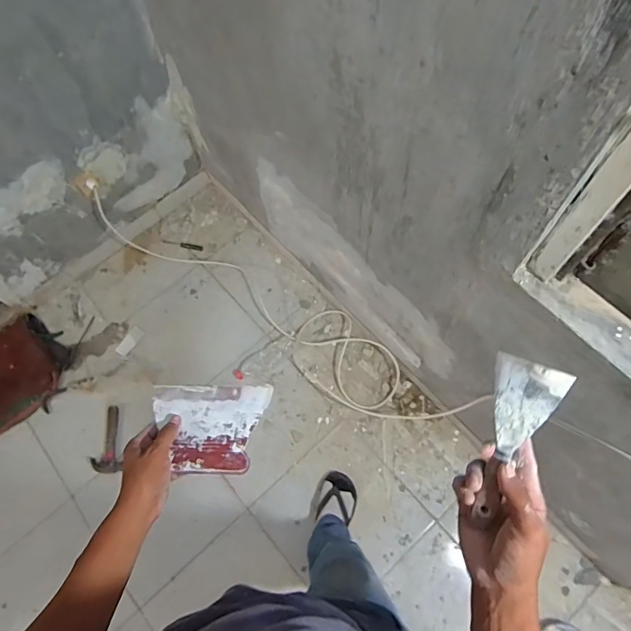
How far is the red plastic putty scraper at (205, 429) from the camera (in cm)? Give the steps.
Opposite edges: (152, 397), (272, 396)
Real size across the view ≈ 16.4 cm
Size in the image = √((272 - 152)² + (397 - 396)²) = 120 px
Focal length ≈ 450 px
Distance from the camera = focal length × real size / size in the image = 450 × 16.4 / 120 = 61.5 cm
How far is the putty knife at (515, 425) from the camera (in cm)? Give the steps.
Opposite edges: (536, 362), (483, 527)
Real size across the view ≈ 17.6 cm
Size in the image = √((536 - 483)² + (527 - 362)²) = 173 px
Distance from the camera = focal length × real size / size in the image = 450 × 17.6 / 173 = 45.8 cm
